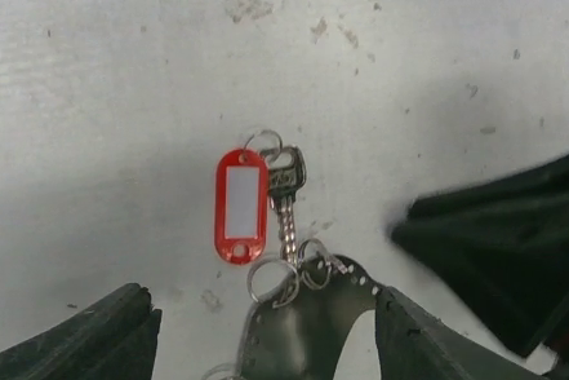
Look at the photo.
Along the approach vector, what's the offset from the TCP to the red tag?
That'd be 87 mm.
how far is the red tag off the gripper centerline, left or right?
My estimate is 11 mm left.
